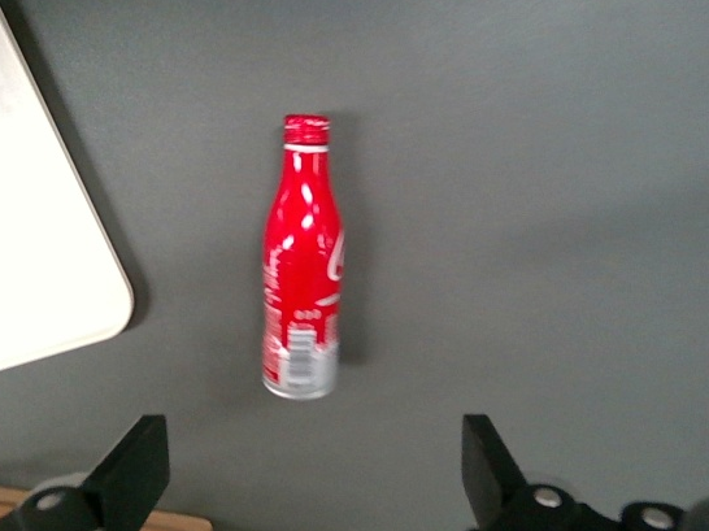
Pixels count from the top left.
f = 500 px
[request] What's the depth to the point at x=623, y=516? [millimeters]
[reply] 97
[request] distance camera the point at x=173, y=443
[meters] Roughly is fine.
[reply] 0.41
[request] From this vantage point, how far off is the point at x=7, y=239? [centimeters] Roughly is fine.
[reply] 36
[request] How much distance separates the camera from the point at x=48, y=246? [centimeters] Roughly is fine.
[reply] 36
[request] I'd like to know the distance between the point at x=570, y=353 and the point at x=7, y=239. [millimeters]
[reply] 426
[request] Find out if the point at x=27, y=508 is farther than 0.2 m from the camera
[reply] No
